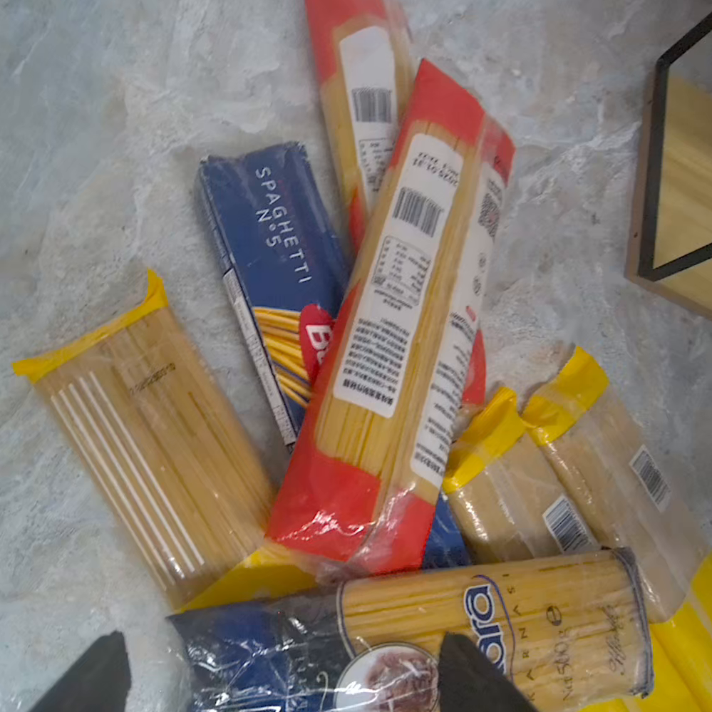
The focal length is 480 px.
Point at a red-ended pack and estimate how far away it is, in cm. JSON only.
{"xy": [365, 471], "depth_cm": 24.3}
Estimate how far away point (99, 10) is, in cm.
30.5
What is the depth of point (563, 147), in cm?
39.4
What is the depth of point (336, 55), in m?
0.317
